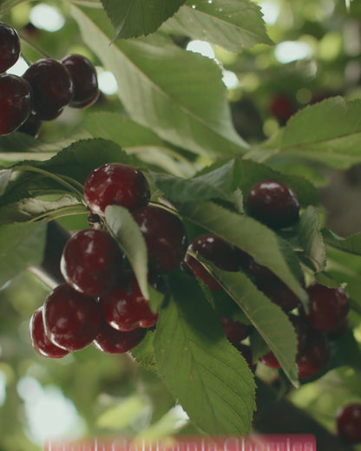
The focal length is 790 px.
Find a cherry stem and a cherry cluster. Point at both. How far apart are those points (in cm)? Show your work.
Cherry stem: at (56, 179), depth ≈ 29.0 cm
Cherry cluster: at (106, 272), depth ≈ 26.1 cm
Offset in the image plane ≈ 3.9 cm
Depth offset = 29.0 − 26.1 = 2.9 cm
Distance = √(offset in the image plane² + depth offset²) = √(3.9² + 2.9²) = 4.9 cm
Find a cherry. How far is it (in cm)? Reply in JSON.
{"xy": [91, 262], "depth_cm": 25.8}
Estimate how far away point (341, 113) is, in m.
0.354
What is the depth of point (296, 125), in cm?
38.2
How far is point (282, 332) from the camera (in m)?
0.262
